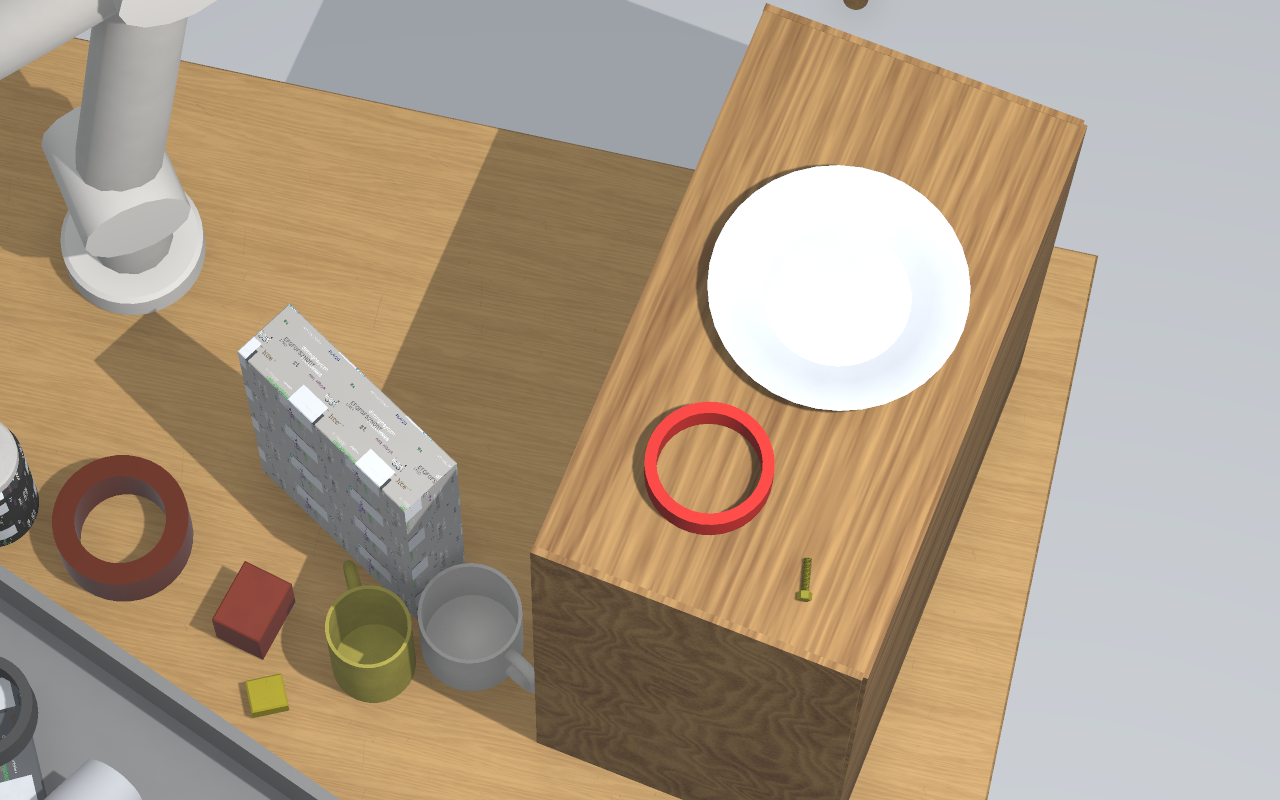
* **camera range gap the spot at pixel column 1068, row 439 over the block @ column 267, row 695 (metres):** 0.98
* **nearer the camera, the spot at pixel column 221, row 678 or the spot at pixel column 597, row 430:** spot at pixel column 597, row 430
* **the mug @ column 370, row 641 distance from viewpoint (metres):** 3.58
* **the spot at pixel column 115, row 645 depth (metres):** 3.51
* **the spot at pixel column 306, row 783 depth estimate (metres):** 3.47
* **the spot at pixel column 193, row 37 depth value (metres):** 4.68
* **depth reading for the spot at pixel column 566, row 443 (metres):** 3.65
* **Distance (the block @ column 267, row 695, the spot at pixel column 566, row 443) (metres):** 0.34
